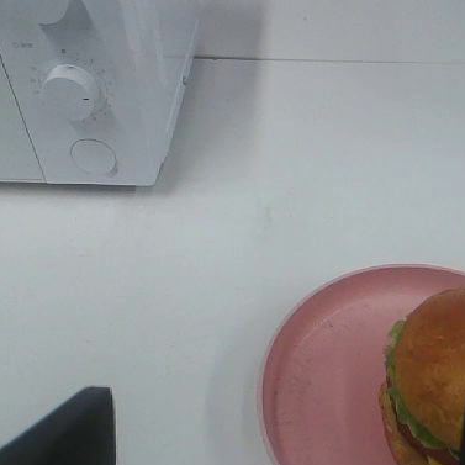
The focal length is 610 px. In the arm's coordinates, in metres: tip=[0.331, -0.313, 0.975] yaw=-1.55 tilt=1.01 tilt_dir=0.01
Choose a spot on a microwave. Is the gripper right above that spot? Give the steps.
Microwave: pixel (48, 86)
Spot straight below the gripper: below the picture
Error right in the picture ≈ -0.164 m
Error up in the picture ≈ 0.322 m
Picture right, in the arm's axes = (cos(yaw), sin(yaw)) = (cos(-1.55), sin(-1.55)) = (0.021, -1.000)
Picture up, in the arm's axes = (-sin(yaw), cos(yaw)) = (1.000, 0.021)
Move = error right · picture right + error up · picture up = -0.164 · (0.021, -1.000) + 0.322 · (1.000, 0.021) = (0.319, 0.171) m
New position = tip + move = (0.331, -0.313) + (0.319, 0.171) = (0.650, -0.142) m
Distance to move = √(0.319² + 0.171²) = 0.362 m
Lined up (within 0.02 m)? 0.362 ≥ 0.02, so no
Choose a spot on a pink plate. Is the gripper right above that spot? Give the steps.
Pink plate: pixel (320, 407)
Spot straight below the gripper: below the picture
Error right in the picture ≈ 0.026 m
Error up in the picture ≈ 0.119 m
Picture right, in the arm's axes = (cos(yaw), sin(yaw)) = (cos(-1.55), sin(-1.55)) = (0.021, -1.000)
Picture up, in the arm's axes = (-sin(yaw), cos(yaw)) = (1.000, 0.021)
Move = error right · picture right + error up · picture up = 0.026 · (0.021, -1.000) + 0.119 · (1.000, 0.021) = (0.120, -0.024) m
New position = tip + move = (0.331, -0.313) + (0.120, -0.024) = (0.451, -0.337) m
Distance to move = √(0.120² + (-0.024)²) = 0.122 m
Lined up (within 0.02 m)? 0.122 ≥ 0.02, so no
